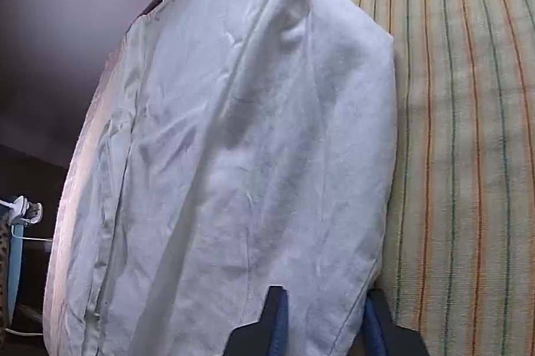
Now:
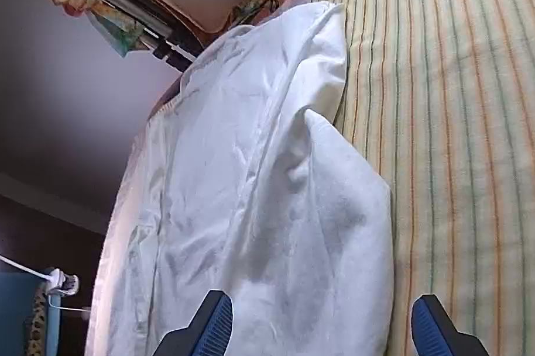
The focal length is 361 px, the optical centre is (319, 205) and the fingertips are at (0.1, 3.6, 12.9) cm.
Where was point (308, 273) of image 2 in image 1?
[295, 124]
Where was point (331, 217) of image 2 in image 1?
[327, 65]
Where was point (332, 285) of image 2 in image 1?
[322, 134]
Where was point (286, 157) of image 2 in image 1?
[281, 19]
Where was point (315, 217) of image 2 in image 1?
[309, 66]
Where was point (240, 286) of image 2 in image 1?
[216, 155]
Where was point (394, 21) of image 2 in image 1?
out of view
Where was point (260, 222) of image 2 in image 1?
[244, 83]
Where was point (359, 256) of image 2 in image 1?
[358, 102]
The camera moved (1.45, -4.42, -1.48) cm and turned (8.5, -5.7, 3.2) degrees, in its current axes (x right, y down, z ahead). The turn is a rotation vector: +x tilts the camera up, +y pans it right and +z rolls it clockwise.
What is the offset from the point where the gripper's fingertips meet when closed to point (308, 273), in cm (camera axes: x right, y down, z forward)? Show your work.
Same point in image 1: (295, 124)
Lens distortion: small
Without the rotation = (295, 124) rotated by (-8.5, 5.7, -3.2) degrees = (328, 179)
Shift in y = 179 - 273 = -94 px
Pixels from centre = 179 - 205 = -26 px
Depth = (focal length * move down - pixels from centre * move ahead) / shift = (361 * (-4.42) - (-26) * (-1.48)) / (-94) = (-1595.62 - 38.48) / (-94) = -1634.1 / (-94) = 17.4 cm
Right of the camera = (x - centre x) * depth / focal length = (308 - 319) * 17.4 / 361 = -0.5 cm
Down from the camera = (y - centre y) * depth / focal length = (273 - 205) * 17.4 / 361 = 3.3 cm
Offset = (right, down, depth) - fingertips = (-0.5, 3.3, 17.4) - (0.1, 3.6, 12.9) = (-0.6, -0.3, 4.5) cm
If I closed now, would that point be between the fingertips? no
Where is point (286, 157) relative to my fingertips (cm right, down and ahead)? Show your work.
Same point in image 1: (281, 19)
Lens distortion: too large to triangulate
Depth by eye ~ 18.8 cm
Right of the camera = (x - centre x) * depth / focal length = (286 - 319) * 18.8 / 361 = -1.7 cm
Down from the camera = (y - centre y) * depth / focal length = (157 - 205) * 18.8 / 361 = -2.5 cm
Offset = (right, down, depth) - fingertips = (-1.7, -2.5, 18.8) - (0.1, 3.6, 12.9) = (-1.8, -6.1, 5.9) cm
If I closed now, would that point be between the fingertips? no
